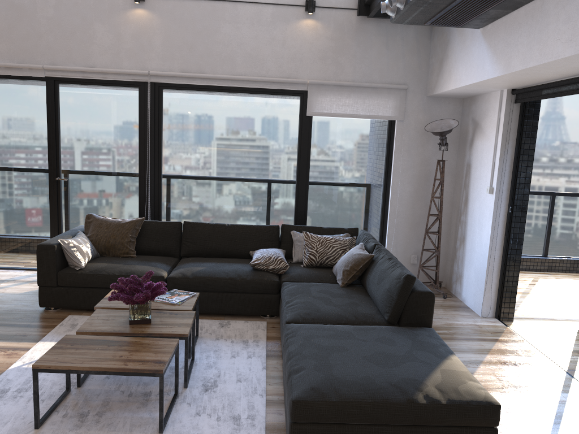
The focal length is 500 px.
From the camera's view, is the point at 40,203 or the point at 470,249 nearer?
the point at 470,249

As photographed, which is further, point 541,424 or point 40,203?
point 40,203

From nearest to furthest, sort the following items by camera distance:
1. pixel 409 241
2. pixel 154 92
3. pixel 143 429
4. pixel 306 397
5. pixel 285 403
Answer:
1. pixel 306 397
2. pixel 143 429
3. pixel 285 403
4. pixel 154 92
5. pixel 409 241

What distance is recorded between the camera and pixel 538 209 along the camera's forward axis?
666 centimetres

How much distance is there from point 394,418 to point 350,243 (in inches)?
97.1

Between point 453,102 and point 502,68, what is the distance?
1770 mm

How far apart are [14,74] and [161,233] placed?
2.21m

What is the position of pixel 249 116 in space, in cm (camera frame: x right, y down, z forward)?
(-42, -114, 530)

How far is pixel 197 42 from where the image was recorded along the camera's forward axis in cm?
508

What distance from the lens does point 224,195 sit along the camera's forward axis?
17.8 ft

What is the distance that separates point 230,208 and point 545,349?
3276mm

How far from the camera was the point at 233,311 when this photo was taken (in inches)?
169

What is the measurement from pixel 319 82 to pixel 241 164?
1.18 meters

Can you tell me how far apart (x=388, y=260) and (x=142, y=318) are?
1.81 metres

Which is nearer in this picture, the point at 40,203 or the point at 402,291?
the point at 402,291

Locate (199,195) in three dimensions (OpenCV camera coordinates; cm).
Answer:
(-97, -32, 542)

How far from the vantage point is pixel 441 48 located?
4847 millimetres

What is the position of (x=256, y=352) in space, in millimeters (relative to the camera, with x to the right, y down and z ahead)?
(-233, 921, 3600)

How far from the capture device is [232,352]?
3.58m

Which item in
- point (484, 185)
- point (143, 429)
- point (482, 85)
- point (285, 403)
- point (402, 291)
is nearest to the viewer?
point (143, 429)

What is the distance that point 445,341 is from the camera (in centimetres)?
401

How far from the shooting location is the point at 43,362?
99.4 inches

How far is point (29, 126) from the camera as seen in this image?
5211mm
